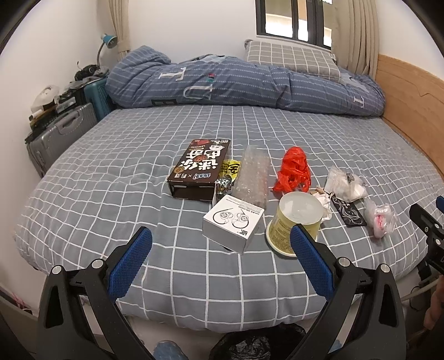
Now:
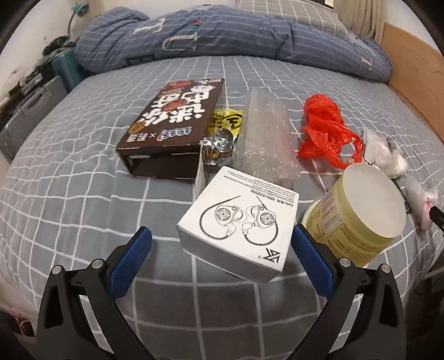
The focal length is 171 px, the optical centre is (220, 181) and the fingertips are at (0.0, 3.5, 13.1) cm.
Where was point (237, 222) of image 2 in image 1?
[229, 218]
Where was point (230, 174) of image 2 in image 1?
[229, 198]
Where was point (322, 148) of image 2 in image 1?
[283, 185]
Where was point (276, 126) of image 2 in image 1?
[257, 173]
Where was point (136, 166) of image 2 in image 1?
[175, 191]
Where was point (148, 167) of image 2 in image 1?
[183, 192]
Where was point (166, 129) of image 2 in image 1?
[197, 173]
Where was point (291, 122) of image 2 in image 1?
[274, 168]
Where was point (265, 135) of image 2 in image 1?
[249, 178]
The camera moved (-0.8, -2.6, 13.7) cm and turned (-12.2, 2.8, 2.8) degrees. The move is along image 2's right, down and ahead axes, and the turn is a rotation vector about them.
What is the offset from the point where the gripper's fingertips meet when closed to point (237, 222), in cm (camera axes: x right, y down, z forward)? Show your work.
Same point in image 1: (229, 218)
Lens distortion: small
With the camera's turn undone = (229, 218) rotated by (12.2, -2.8, -2.8) degrees = (221, 181)
Parallax in y = 181 - 222 = -41 px
Pixels from centre = 181 - 181 = 0 px
Depth = (focal length * move down - pixels from centre * move ahead) / parallax = (171 * (-2.6) - 0 * 13.7) / (-41) = (-444.6 - 0) / (-41) = -444.6 / (-41) = 10.8 cm
Right of the camera = (x - centre x) * depth / focal length = (237 - 220) * 10.8 / 171 = 1.1 cm
Down from the camera = (y - centre y) * depth / focal length = (222 - 181) * 10.8 / 171 = 2.6 cm
From the fingertips = (right, down, depth) - fingertips = (1.1, 2.6, 10.8) - (0.0, 3.5, 13.1) = (1.1, -0.9, -2.3) cm
Between the fingers? maybe
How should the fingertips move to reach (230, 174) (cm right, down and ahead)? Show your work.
Same point in image 1: (229, 198)
Lens distortion: small
With the camera's turn undone = (229, 198) rotated by (12.2, -2.8, -2.8) degrees = (221, 161)
Parallax in y = 161 - 174 = -13 px
Pixels from centre = 161 - 181 = -20 px
Depth = (focal length * move down - pixels from centre * move ahead) / parallax = (171 * (-2.6) - (-20) * 13.7) / (-13) = (-444.6 - (-274)) / (-13) = -170.6 / (-13) = 13.1 cm
Right of the camera = (x - centre x) * depth / focal length = (230 - 220) * 13.1 / 171 = 0.8 cm
Down from the camera = (y - centre y) * depth / focal length = (174 - 181) * 13.1 / 171 = -0.5 cm
From the fingertips = (right, down, depth) - fingertips = (0.8, -0.5, 13.1) - (0.0, 3.5, 13.1) = (0.8, -4.0, 0.0) cm
Between the fingers? no
